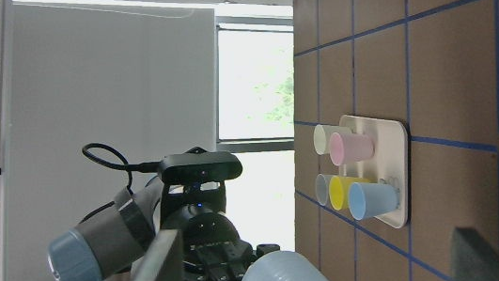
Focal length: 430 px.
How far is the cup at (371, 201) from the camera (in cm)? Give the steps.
True span ≈ 10.0 cm
Edge pixels: (349, 201), (397, 201)
Apparent span = 397 - 349 = 48 px
Depth = focal length · true span / apparent span = 430 · 10.0 / 48 = 89.6 cm
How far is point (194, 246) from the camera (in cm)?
40.3
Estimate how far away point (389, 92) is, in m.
0.939
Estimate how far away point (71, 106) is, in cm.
226.5
